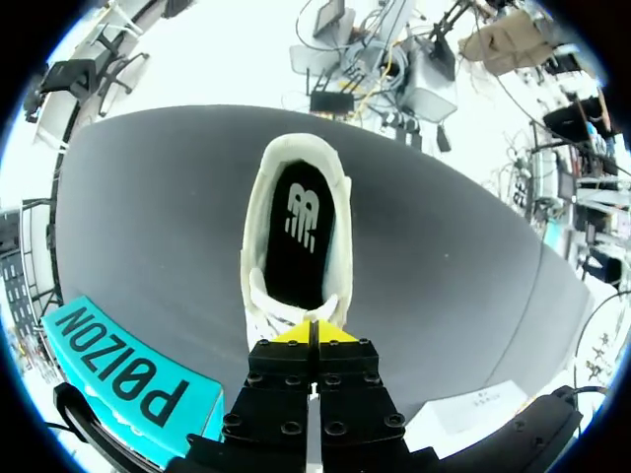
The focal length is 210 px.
Guess how far the surface at [263, 141] is from the lens. Measure in cm. Just the number.

21.4

Guess how far the surface at [224, 258] is from the lens. Measure in cm. Just the number.

22.9

Guess how far the surface at [428, 265] is from the lens. Measure in cm. Just the number.

23.7

